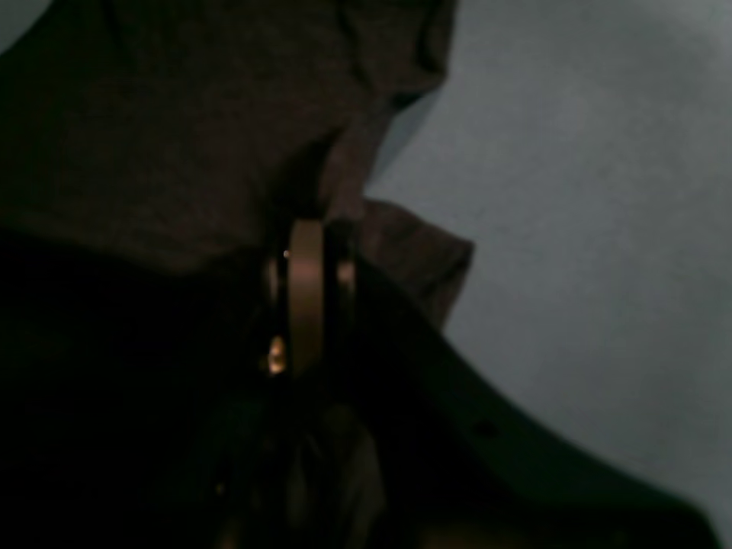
From the viewpoint of this photo, the point at (456, 341) is 0.191 m away.
In camera coordinates, the point at (665, 154) has a depth of 0.199 m.
Measured point to point, the point at (671, 94) and the point at (317, 97) are 0.157 m apart.
Seen from the camera, the point at (309, 94) lies at a depth of 0.183 m.
Looking through the camera, the point at (671, 94) is about 0.200 m away.
